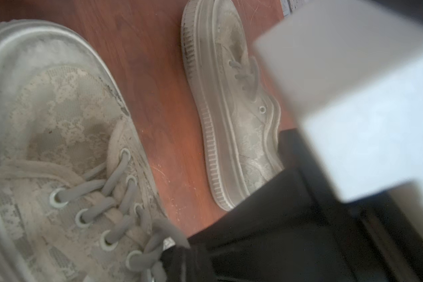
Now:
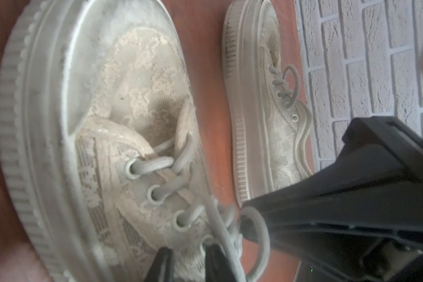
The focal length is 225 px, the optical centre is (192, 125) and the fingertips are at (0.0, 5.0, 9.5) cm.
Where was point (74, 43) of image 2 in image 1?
out of view
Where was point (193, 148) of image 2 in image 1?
[130, 165]
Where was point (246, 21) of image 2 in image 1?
[201, 20]
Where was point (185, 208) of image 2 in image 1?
[112, 227]
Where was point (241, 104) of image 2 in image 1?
[206, 103]
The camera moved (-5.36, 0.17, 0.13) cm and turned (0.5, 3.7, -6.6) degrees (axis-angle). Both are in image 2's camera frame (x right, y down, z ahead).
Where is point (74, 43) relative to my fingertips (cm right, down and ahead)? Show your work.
Same point in image 1: out of view, so can't triangulate
Estimated depth ≈ 8.5 cm
Right of the camera ≈ -4.4 cm
Down from the camera ≈ -2.9 cm
From the fingertips = (right, down, depth) - fingertips = (-4.4, -2.9, 8.5) - (0.0, 5.0, 9.5) = (-4.4, -7.9, -1.0) cm
Between the fingers? no
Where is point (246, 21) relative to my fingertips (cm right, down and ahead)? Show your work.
Same point in image 1: (201, 20)
Lens distortion: small
Without the rotation = (201, 20) rotated by (-0.5, -3.7, 6.6) degrees = (198, 23)
Parallax in x = 198 - 246 = -48 px
Pixels from centre = 198 - 192 = 6 px
Depth = (focal length × move right - pixels from centre × move ahead) / parallax = (225 × (-5.36) - 6 × 0.13) / (-48) = (-1206 - 0.78) / (-48) = -1206.78 / (-48) = 25.1 cm
Right of the camera ≈ 6.1 cm
Down from the camera ≈ -10.9 cm
From the fingertips = (right, down, depth) - fingertips = (6.1, -10.9, 25.1) - (0.0, 5.0, 9.5) = (6.1, -15.9, 15.6) cm
Between the fingers? no
